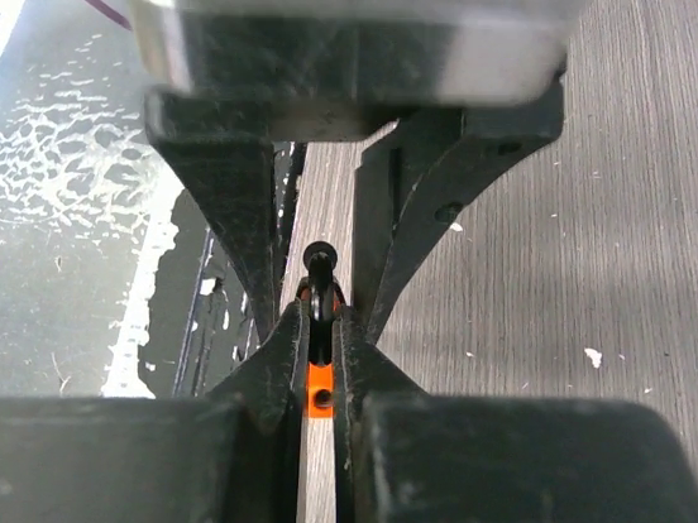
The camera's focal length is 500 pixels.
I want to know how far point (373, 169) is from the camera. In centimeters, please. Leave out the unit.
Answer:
17
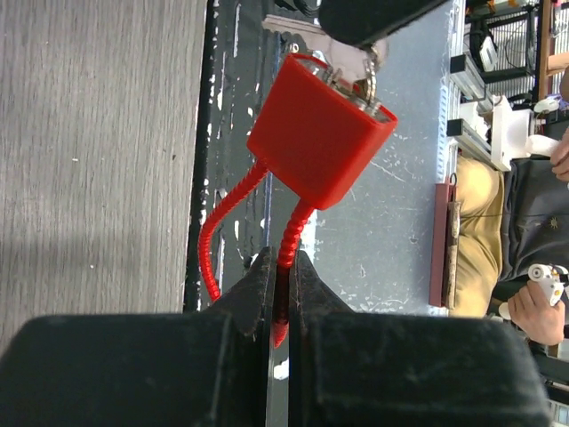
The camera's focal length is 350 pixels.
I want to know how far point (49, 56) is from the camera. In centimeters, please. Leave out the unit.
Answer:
16
